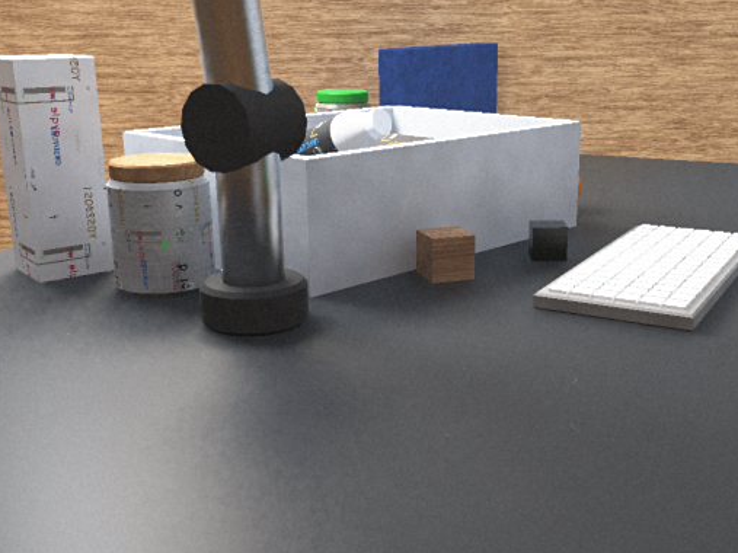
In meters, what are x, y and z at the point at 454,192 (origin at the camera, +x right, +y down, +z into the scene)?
(0.085, -0.082, 0.916)

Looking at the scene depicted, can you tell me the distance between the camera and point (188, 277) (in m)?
0.81

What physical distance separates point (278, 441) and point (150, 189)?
0.33 metres

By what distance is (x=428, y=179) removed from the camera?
887 millimetres

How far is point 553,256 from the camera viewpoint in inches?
36.08

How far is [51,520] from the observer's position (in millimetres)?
453

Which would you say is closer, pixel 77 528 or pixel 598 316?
pixel 77 528

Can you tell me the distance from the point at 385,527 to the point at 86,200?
0.55 meters

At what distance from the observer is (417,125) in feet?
3.98

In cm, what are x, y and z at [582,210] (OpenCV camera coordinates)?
(26.9, -8.3, 116.1)

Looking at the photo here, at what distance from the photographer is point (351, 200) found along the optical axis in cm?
82.3

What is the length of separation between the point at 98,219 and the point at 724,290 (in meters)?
0.57

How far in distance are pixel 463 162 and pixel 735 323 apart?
1.032 ft

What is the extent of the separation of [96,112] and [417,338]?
386 millimetres

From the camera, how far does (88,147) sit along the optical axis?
87.1 cm

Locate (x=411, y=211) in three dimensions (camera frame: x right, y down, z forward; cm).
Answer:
(4.0, -6.1, 87.8)

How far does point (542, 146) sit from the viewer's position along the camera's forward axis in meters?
1.00

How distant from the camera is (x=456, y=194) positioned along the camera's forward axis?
3.012 feet

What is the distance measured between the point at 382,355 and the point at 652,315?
21.8 cm
